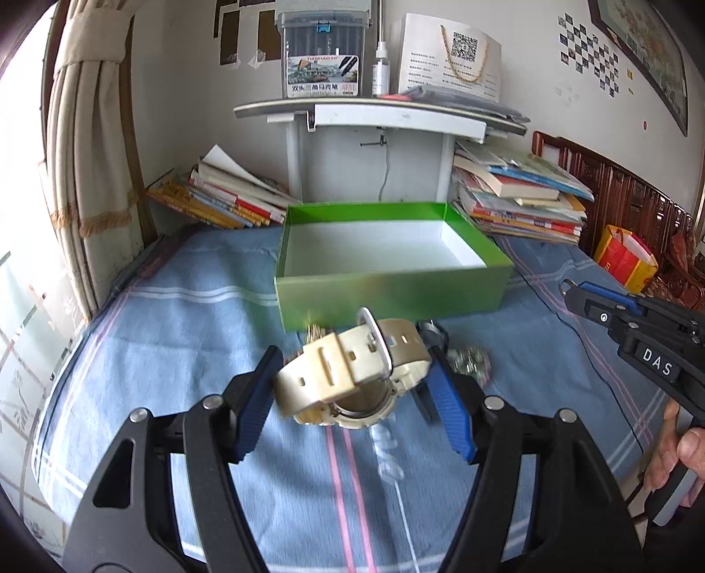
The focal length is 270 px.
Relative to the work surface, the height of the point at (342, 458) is 0 mm.
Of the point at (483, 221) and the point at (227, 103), the point at (483, 221) is lower.
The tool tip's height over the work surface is 117 mm.
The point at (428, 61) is 336 mm above the work surface.
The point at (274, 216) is 20 mm above the work surface.
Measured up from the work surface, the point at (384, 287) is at 54 mm.
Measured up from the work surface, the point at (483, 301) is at 19 mm.
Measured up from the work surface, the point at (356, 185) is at 26 mm.
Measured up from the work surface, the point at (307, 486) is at 0 mm.
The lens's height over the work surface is 222 mm.
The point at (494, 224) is 26 mm above the work surface.
